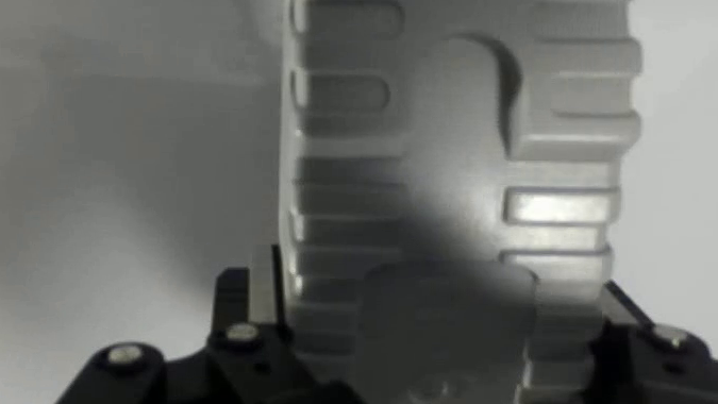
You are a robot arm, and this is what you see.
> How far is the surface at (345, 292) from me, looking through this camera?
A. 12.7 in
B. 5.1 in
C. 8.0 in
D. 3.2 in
B. 5.1 in
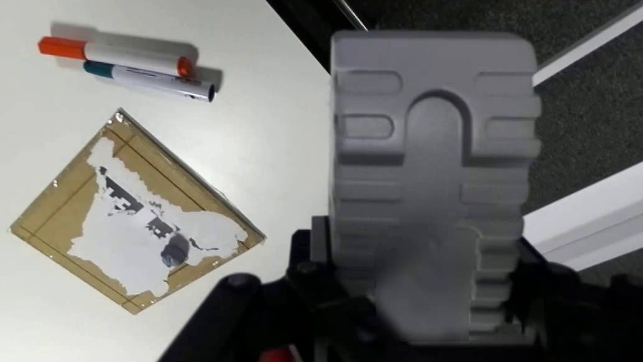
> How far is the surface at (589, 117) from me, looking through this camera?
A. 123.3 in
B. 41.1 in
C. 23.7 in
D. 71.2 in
B. 41.1 in
